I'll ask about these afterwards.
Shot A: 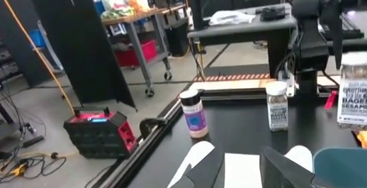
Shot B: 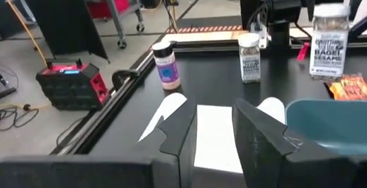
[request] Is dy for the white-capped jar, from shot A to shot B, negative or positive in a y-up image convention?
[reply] Positive
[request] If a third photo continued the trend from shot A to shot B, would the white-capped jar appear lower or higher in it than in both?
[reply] Higher
